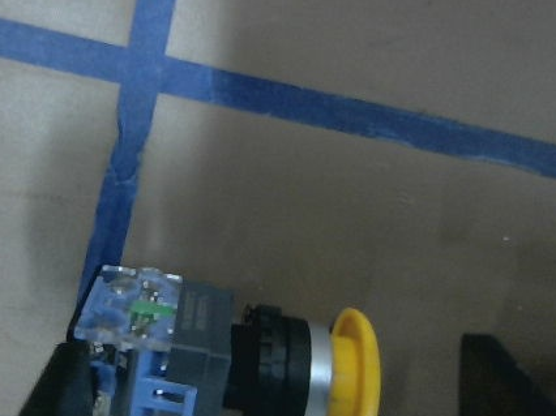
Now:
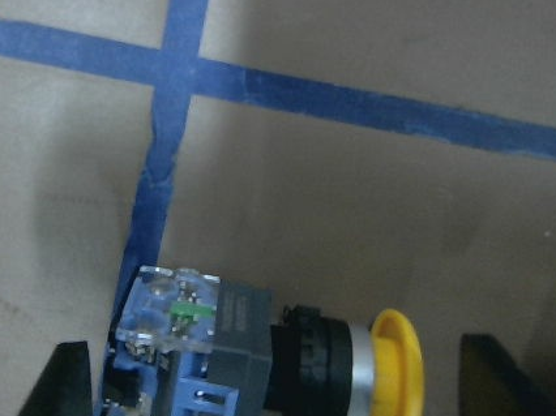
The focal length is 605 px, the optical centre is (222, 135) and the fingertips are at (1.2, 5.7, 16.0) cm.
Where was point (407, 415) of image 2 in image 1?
[364, 413]
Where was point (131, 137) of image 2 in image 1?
[96, 134]
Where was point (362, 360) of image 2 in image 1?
[320, 359]
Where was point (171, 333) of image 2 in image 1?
[131, 331]
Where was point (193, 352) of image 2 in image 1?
[152, 351]
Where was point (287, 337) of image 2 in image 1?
[246, 335]
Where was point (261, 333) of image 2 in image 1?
[221, 332]
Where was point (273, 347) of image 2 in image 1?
[233, 346]
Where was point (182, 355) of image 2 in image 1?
[140, 354]
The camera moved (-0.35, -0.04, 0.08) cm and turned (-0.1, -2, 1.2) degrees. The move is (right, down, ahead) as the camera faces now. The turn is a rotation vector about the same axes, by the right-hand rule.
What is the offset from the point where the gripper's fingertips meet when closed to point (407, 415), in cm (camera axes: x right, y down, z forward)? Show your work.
In image 1: (364, 413)
Lens distortion: small
Without the rotation = (364, 413) rotated by (0.1, 2, -1.2) degrees = (392, 411)
Parallax in x = 392 - 407 = -15 px
Pixels from centre = 392 - 222 = 170 px
Depth = (focal length * move right - pixels from centre * move ahead) / parallax = (605 * (-0.35) - 170 * 0.08) / (-15) = (-211.75 - 13.6) / (-15) = -225.35 / (-15) = 15.0 cm
Right of the camera = (x - centre x) * depth / focal length = (407 - 222) * 15.0 / 605 = 4.6 cm
Down from the camera = (y - centre y) * depth / focal length = (415 - 135) * 15.0 / 605 = 6.9 cm
Offset = (right, down, depth) - fingertips = (4.6, 6.9, 15.0) - (1.2, 5.7, 16.0) = (3.4, 1.2, -1.0) cm
Is that point where the fingertips would close? maybe
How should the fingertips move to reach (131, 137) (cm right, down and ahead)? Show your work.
In image 1: (96, 134)
Lens distortion: small
Without the rotation = (96, 134) rotated by (0.1, 2, -1.2) degrees = (118, 135)
Parallax in x = 118 - 131 = -13 px
Pixels from centre = 118 - 222 = -104 px
Depth = (focal length * move right - pixels from centre * move ahead) / parallax = (605 * (-0.35) - (-104) * 0.08) / (-13) = (-211.75 - (-8.32)) / (-13) = -203.43 / (-13) = 15.6 cm
Right of the camera = (x - centre x) * depth / focal length = (131 - 222) * 15.6 / 605 = -2.3 cm
Down from the camera = (y - centre y) * depth / focal length = (137 - 135) * 15.6 / 605 = 0.1 cm
Offset = (right, down, depth) - fingertips = (-2.3, 0.1, 15.6) - (1.2, 5.7, 16.0) = (-3.5, -5.6, -0.4) cm
Is that point where the fingertips would close? no
